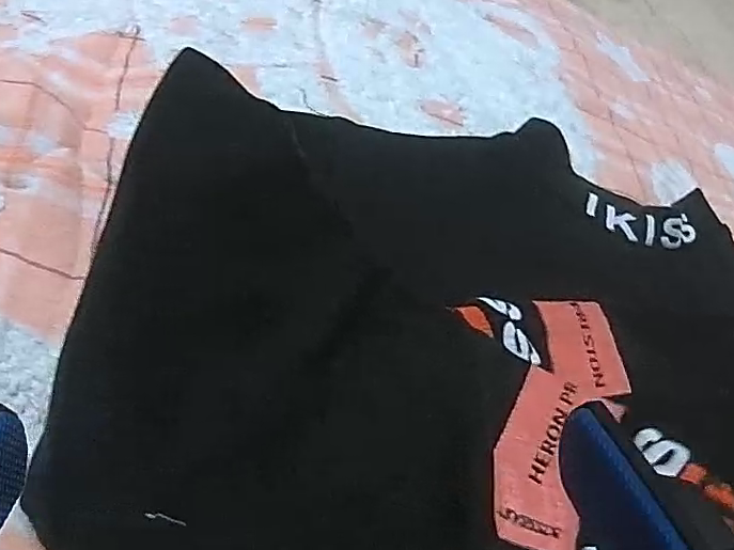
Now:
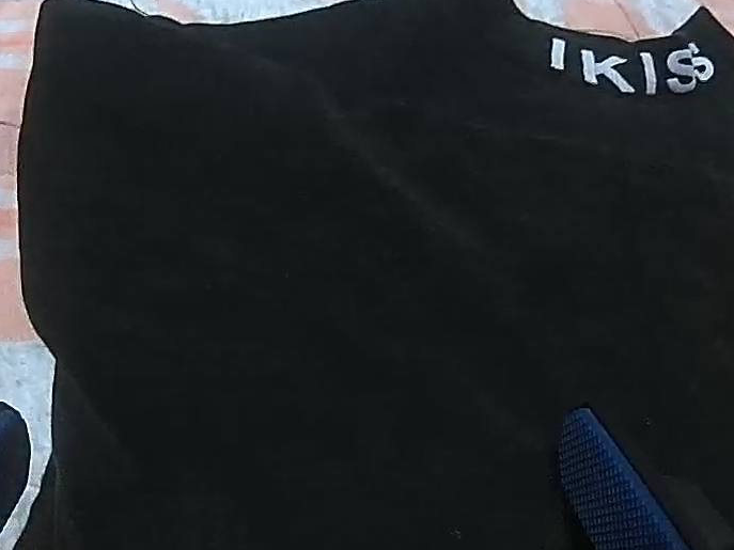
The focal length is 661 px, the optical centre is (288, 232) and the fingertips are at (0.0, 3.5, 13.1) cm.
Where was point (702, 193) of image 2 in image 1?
[662, 318]
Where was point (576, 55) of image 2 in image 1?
[603, 207]
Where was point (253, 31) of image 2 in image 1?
[381, 138]
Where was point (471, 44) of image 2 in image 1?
[532, 186]
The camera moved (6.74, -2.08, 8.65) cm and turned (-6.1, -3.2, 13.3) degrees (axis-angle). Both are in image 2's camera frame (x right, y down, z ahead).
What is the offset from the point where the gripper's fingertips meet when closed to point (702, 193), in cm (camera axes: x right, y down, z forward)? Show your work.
In image 1: (662, 318)
Lens distortion: too large to triangulate
Depth ~ 19.1 cm
Right of the camera ~ 14.0 cm
Down from the camera ~ -1.3 cm
From the fingertips = (right, down, depth) - fingertips = (14.0, -1.3, 19.1) - (0.0, 3.5, 13.1) = (14.0, -4.8, 6.0) cm
Would closing now pinch that exact spot? no
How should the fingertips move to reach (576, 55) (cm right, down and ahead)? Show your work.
In image 1: (603, 207)
Lens distortion: too large to triangulate
Depth ~ 22.5 cm
Right of the camera ~ 10.8 cm
Down from the camera ~ -6.7 cm
From the fingertips = (right, down, depth) - fingertips = (10.8, -6.7, 22.5) - (0.0, 3.5, 13.1) = (10.8, -10.2, 9.4) cm
Would closing now pinch that exact spot? no
